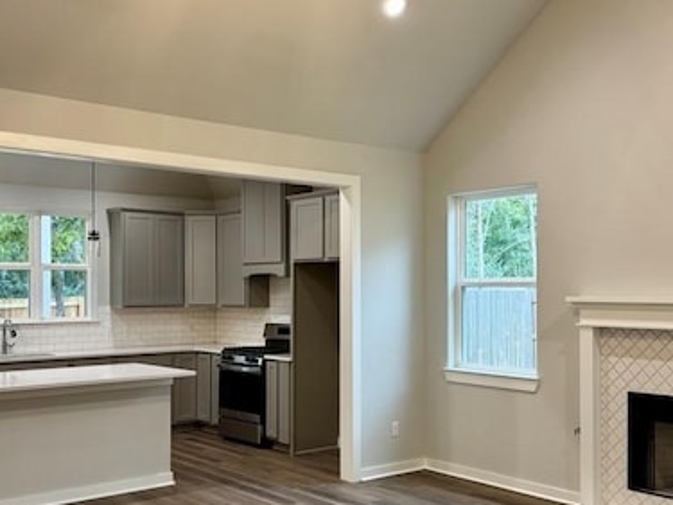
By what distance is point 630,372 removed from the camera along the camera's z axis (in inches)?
205

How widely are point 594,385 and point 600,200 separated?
1.24 meters

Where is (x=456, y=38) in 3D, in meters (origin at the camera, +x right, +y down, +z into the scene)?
(0.85, -1.51, 5.74)

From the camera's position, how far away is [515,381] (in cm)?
591

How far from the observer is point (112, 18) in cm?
451

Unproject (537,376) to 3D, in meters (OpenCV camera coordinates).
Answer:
(1.46, 0.90, 5.80)

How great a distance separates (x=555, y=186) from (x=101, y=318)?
16.9 feet

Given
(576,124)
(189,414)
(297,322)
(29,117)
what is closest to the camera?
(29,117)

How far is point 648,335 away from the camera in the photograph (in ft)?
16.7

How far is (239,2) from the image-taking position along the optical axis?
4.76 m

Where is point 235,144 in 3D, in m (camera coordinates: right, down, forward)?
(-0.72, -0.76, 5.68)

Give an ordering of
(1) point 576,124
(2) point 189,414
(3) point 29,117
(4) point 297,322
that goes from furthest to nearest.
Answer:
1. (2) point 189,414
2. (4) point 297,322
3. (1) point 576,124
4. (3) point 29,117

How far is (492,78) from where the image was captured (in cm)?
616

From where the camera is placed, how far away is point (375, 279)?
6.37 m

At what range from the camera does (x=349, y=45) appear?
542cm

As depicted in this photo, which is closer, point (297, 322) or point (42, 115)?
point (42, 115)

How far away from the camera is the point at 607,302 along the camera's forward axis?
520 cm

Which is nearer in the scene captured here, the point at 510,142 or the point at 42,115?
the point at 42,115

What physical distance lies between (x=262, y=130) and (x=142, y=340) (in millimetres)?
3909

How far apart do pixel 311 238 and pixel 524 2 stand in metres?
2.64

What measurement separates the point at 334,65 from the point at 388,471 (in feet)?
10.5

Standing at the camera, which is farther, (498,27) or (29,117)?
(498,27)

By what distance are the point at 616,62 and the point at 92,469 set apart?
15.1ft
